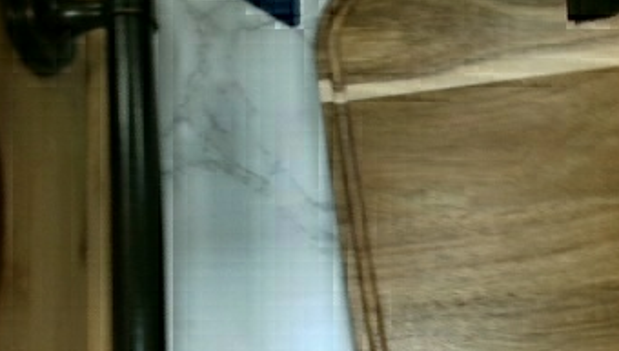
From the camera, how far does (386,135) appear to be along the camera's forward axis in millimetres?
317

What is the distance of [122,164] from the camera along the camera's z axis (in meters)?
0.24

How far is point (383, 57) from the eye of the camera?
332 millimetres

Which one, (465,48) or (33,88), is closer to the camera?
(33,88)

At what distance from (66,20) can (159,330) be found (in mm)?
151

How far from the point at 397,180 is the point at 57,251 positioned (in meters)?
0.17

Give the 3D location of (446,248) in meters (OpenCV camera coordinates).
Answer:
(0.073, 0.039, 0.296)

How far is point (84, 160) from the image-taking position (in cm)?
30.4

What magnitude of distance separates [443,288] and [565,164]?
9.6cm

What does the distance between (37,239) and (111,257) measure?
0.132 ft

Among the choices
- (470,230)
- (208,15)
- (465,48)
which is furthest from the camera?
(208,15)

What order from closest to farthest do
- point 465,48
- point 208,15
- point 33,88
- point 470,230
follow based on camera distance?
point 33,88 → point 470,230 → point 465,48 → point 208,15

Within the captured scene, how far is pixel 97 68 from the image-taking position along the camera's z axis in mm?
324

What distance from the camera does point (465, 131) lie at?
0.31 meters

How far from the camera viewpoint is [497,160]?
12.12 inches

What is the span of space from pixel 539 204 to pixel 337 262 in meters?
0.11

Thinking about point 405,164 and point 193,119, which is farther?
point 193,119

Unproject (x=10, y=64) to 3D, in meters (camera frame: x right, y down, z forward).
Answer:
(-0.130, -0.048, 0.248)

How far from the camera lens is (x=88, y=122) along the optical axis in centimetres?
31.4

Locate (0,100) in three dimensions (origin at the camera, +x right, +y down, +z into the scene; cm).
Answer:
(-12.6, -3.1, 23.2)

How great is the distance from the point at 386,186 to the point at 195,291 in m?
0.12

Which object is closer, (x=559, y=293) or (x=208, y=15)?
(x=559, y=293)

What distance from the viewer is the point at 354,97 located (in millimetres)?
326
